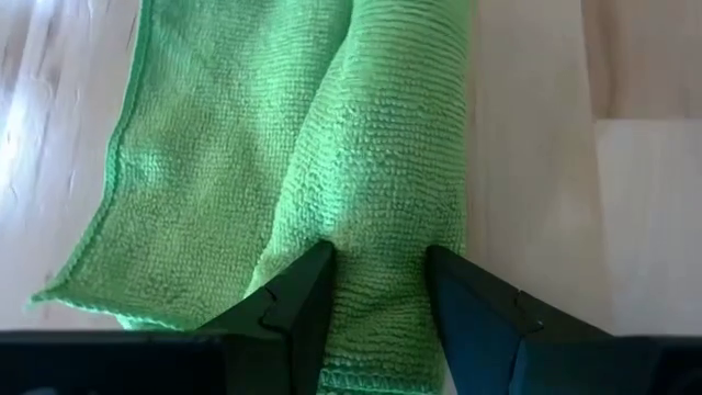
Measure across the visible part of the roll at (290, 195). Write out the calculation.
Real size ≈ 11.8 cm
Opposite edges: (104, 191), (464, 199)
Size in pixels = sqrt((464 - 104)^2 + (199 - 191)^2) = 360 px
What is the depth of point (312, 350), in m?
0.072
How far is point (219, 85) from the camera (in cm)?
13.1
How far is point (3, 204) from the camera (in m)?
0.117
